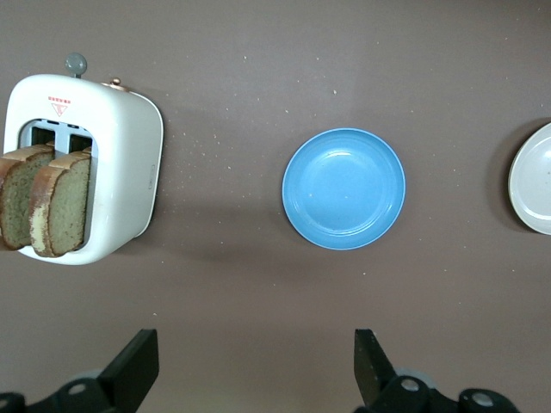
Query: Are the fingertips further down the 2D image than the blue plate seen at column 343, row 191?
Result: Yes.
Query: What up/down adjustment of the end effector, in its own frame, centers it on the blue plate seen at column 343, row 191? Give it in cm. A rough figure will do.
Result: It's 6 cm up.
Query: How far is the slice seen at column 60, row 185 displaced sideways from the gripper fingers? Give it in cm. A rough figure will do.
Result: Close to 21 cm to the left.
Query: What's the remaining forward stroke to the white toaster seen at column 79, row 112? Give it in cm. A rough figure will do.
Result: About 22 cm.
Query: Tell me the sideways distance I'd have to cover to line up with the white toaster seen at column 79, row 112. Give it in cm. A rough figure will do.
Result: Should be 21 cm to the left.
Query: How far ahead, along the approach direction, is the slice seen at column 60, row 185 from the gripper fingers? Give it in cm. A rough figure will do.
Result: 17 cm in the pointing direction.
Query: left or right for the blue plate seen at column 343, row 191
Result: Right!
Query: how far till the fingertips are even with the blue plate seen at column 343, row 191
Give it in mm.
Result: 395 mm in the pointing direction.
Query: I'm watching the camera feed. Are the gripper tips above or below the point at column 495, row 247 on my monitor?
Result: In the image, the gripper tips are below the point at column 495, row 247.
